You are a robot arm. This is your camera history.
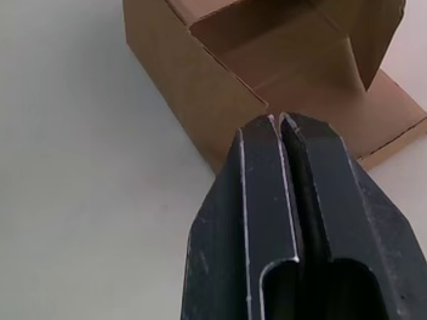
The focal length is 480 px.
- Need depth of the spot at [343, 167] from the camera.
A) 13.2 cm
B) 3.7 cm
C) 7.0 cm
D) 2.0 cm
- C)
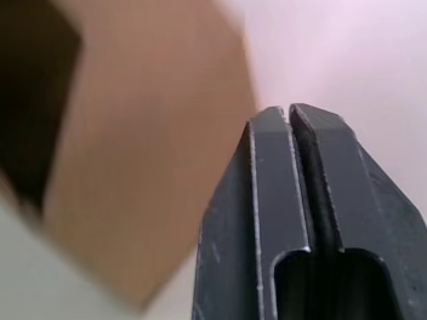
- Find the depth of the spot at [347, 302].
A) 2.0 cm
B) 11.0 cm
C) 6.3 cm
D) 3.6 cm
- C)
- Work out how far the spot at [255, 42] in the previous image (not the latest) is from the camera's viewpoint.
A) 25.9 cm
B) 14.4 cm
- A)
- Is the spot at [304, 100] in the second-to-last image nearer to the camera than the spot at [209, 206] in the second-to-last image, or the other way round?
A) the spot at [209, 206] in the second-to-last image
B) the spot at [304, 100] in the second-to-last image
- A)
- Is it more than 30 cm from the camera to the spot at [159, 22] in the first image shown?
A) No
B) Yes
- A)
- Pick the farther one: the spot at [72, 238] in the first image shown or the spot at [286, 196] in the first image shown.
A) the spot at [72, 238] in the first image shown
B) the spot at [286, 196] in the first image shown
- A)
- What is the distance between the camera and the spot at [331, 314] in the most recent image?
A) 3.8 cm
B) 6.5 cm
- B)
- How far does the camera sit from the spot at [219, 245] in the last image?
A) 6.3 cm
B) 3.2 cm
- A)
